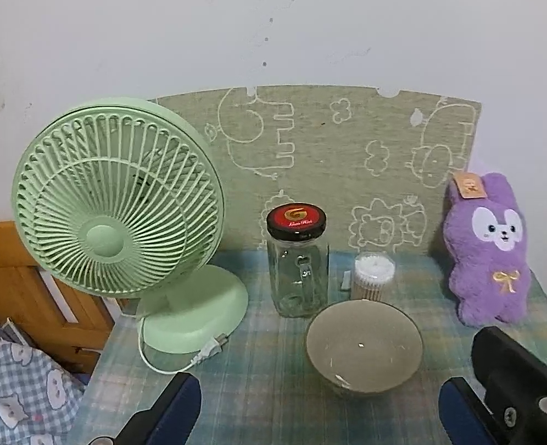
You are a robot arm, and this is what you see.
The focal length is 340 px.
[request] For this image, determine the depth of point <390, 97>.
[reply] 16.5 inches
[request] Report the depth value at point <232, 358>.
[reply] 15.6 inches
[request] What's the camera depth reading for point <163, 42>?
[reply] 16.0 inches
